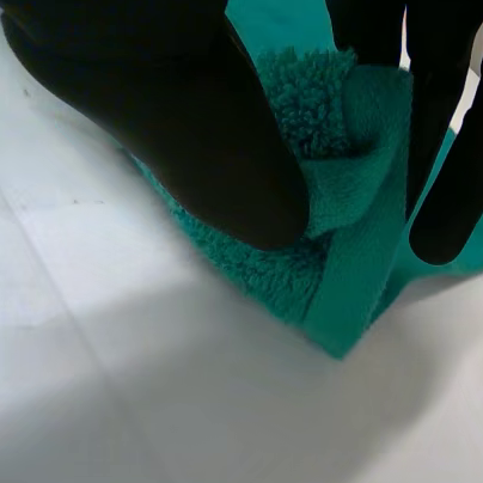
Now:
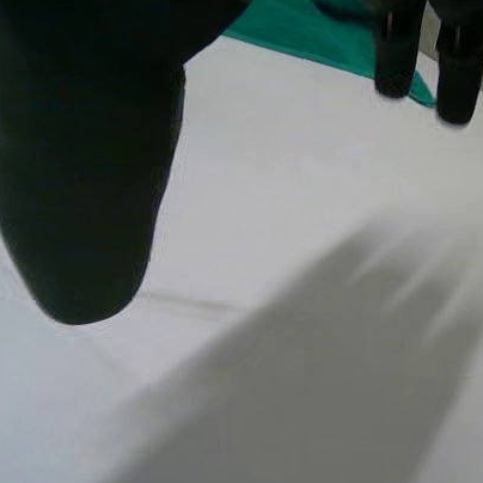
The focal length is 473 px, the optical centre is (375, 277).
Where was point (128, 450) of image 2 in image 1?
out of view
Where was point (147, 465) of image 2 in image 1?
out of view
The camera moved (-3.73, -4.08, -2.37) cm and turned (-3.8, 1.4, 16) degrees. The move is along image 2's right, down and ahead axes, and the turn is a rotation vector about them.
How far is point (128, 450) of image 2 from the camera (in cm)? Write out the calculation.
Match in image 1: out of view, so can't triangulate
Depth ≈ 14.3 cm
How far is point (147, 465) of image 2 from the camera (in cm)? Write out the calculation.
Match in image 1: out of view, so can't triangulate
Depth ≈ 14.2 cm
